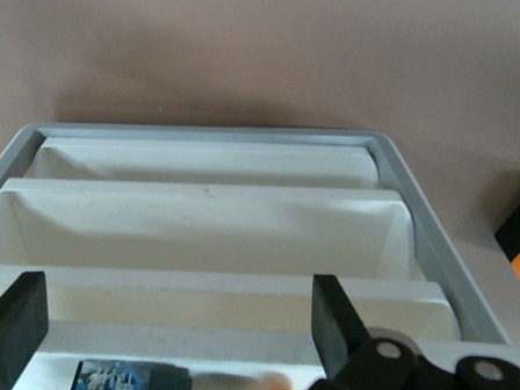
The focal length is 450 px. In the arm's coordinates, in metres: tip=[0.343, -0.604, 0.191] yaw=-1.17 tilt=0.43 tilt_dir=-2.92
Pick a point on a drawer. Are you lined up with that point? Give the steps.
Drawer: pixel (181, 342)
Where the gripper would land: (213, 81)
Offset right in the picture ≈ 0.000 m
Offset up in the picture ≈ -0.023 m
Picture right, in the arm's axes = (cos(yaw), sin(yaw)) = (cos(-1.17), sin(-1.17)) = (0.390, -0.921)
Picture up, in the arm's axes = (-sin(yaw), cos(yaw)) = (0.921, 0.390)
Move = offset right · picture right + offset up · picture up = 0.000 · (0.390, -0.921) + (-0.023) · (0.921, 0.390) = (-0.021, -0.009) m
Goal = tip + move = (0.343, -0.604) + (-0.021, -0.009) = (0.322, -0.613) m
Length of the move = √((-0.021)² + (-0.009)²) = 0.023 m
Lined up (within 0.02 m)? 0.023 ≥ 0.02, so no
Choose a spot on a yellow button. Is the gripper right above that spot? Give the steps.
Yellow button: pixel (268, 387)
Where the gripper would land: (213, 81)
Offset right in the picture ≈ 0.034 m
Offset up in the picture ≈ -0.037 m
Picture right, in the arm's axes = (cos(yaw), sin(yaw)) = (cos(-1.17), sin(-1.17)) = (0.390, -0.921)
Picture up, in the arm's axes = (-sin(yaw), cos(yaw)) = (0.921, 0.390)
Move = offset right · picture right + offset up · picture up = 0.034 · (0.390, -0.921) + (-0.037) · (0.921, 0.390) = (-0.021, -0.046) m
Goal = tip + move = (0.343, -0.604) + (-0.021, -0.046) = (0.322, -0.650) m
Length of the move = √((-0.021)² + (-0.046)²) = 0.051 m
Lined up (within 0.02 m)? 0.051 ≥ 0.02, so no
